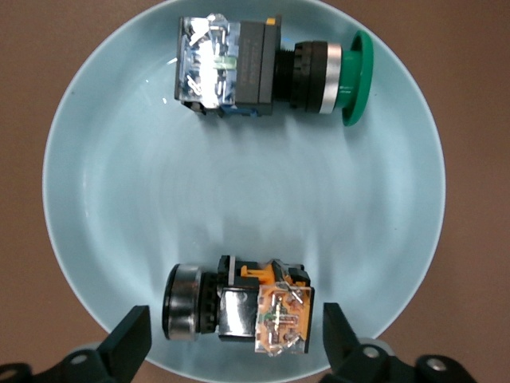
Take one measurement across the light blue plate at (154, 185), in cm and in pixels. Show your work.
Physical span ≈ 18.4 cm
Edges: (43, 191), (444, 191)
Apparent span = 444 − 43 = 401 px
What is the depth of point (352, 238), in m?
0.162
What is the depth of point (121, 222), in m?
0.161
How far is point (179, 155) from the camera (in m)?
0.157
